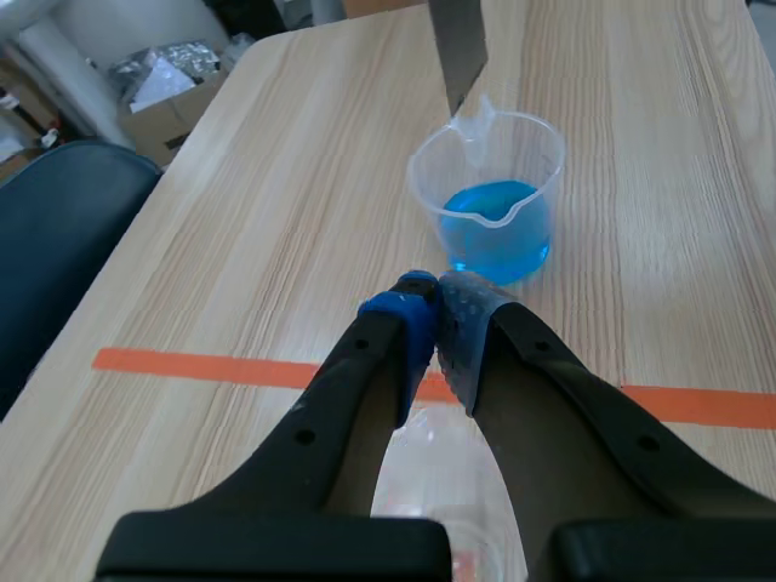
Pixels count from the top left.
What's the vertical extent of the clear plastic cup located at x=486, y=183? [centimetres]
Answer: 8.8 cm.
